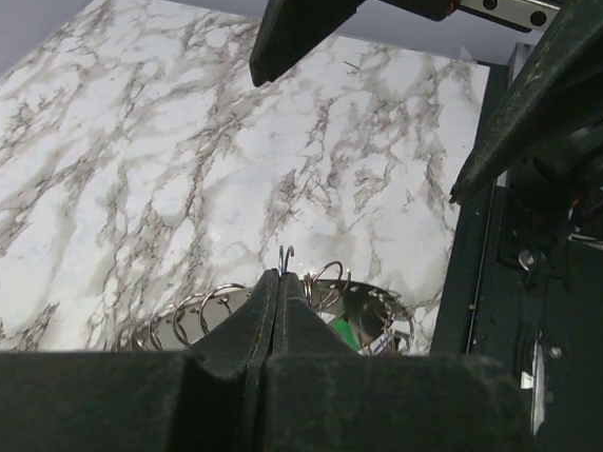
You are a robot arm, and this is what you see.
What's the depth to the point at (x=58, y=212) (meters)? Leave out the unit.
0.496
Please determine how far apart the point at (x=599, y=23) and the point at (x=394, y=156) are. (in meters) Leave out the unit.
0.439
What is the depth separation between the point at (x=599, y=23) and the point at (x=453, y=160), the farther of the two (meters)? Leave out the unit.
0.430
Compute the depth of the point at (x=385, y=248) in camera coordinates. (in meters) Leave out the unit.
0.463
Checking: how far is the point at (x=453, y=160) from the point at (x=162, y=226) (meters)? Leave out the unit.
0.372
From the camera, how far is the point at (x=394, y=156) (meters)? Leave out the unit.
0.537
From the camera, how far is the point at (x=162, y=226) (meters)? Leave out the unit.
0.482
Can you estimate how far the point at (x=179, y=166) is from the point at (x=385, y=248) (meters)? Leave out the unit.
0.279
